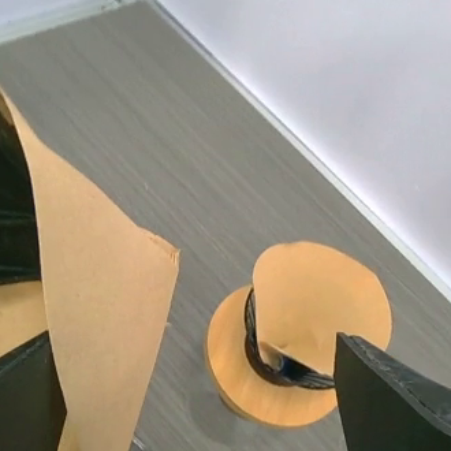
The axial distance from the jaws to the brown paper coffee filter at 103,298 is 11 mm.
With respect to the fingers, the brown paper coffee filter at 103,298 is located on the left.
